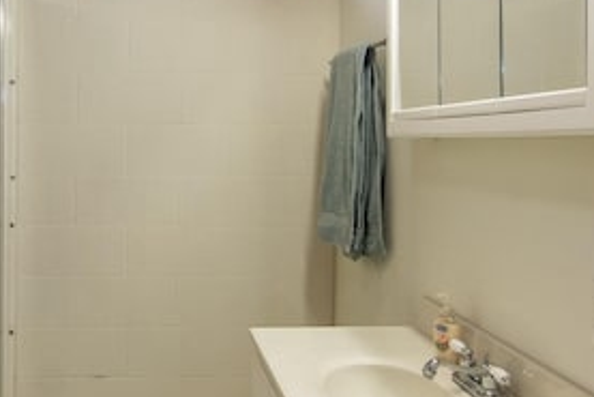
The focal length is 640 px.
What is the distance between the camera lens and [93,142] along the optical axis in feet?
8.24

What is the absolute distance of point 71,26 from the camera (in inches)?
96.4

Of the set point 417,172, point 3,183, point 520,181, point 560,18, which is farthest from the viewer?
point 3,183

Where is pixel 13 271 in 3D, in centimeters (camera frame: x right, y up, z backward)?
(-116, -30, -248)

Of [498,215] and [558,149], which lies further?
[498,215]

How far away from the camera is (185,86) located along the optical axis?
102 inches

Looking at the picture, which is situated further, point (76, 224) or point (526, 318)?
point (76, 224)

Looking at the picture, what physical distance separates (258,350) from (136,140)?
123 cm

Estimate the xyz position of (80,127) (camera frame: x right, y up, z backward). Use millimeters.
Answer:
(-891, 290, -2493)

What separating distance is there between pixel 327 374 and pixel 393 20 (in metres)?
0.98

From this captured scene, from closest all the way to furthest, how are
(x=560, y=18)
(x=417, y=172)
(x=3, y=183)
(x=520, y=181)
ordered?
1. (x=560, y=18)
2. (x=520, y=181)
3. (x=417, y=172)
4. (x=3, y=183)

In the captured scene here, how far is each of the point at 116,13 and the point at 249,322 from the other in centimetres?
140

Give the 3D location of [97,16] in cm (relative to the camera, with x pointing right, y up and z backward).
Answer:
(-82, 75, -247)

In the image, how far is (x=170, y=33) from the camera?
255 centimetres

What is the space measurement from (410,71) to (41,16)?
5.02ft

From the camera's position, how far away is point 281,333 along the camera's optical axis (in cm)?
178

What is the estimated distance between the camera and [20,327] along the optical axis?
252cm

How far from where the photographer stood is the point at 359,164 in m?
2.17

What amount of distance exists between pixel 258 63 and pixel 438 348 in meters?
1.46

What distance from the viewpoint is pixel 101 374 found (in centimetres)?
261

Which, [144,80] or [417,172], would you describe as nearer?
[417,172]

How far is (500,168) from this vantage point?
5.00ft

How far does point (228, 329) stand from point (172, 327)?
9.2 inches
